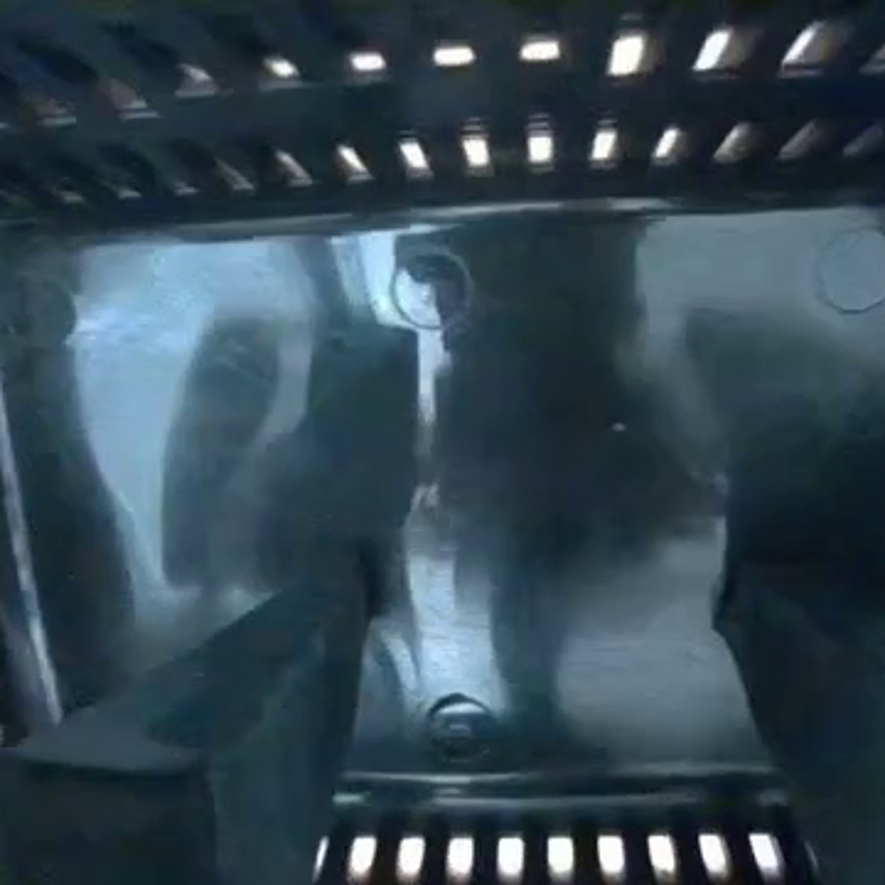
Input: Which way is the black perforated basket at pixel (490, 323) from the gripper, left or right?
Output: Going by the photo, left.
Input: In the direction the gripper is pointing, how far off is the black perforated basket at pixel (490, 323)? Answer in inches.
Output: About 0.4 inches, forward only.
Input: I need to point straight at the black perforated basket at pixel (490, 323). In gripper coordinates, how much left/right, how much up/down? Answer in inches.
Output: Move the gripper 0.4 inches left and 1.3 inches up.
